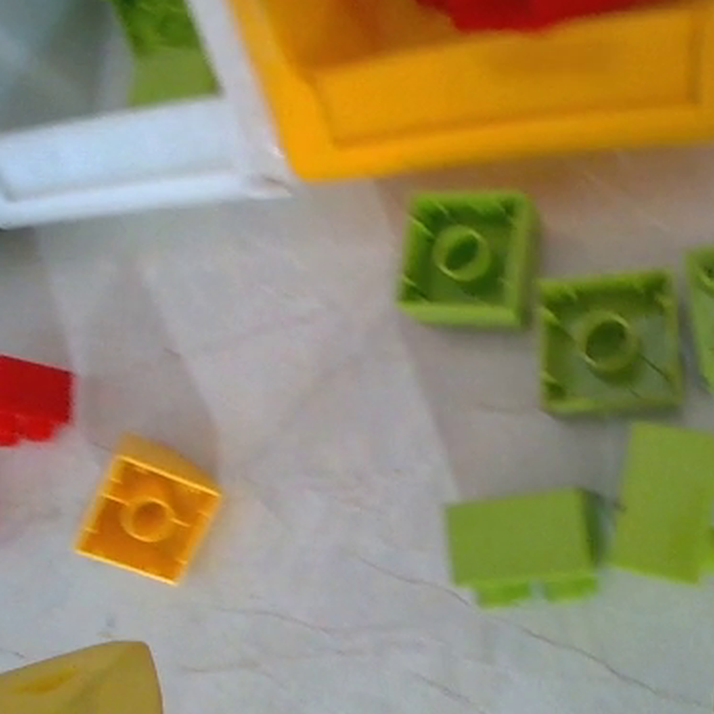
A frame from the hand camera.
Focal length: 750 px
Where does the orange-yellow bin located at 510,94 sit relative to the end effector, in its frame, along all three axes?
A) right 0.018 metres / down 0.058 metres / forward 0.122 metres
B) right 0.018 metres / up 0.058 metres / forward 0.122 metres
B
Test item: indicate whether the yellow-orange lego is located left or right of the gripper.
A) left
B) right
A
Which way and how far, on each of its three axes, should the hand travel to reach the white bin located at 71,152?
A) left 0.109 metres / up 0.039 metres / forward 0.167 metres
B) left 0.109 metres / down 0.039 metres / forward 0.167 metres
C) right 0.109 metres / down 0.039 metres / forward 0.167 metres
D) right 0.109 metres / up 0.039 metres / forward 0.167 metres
A
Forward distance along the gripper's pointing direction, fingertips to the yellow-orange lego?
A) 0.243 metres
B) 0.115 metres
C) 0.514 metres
B
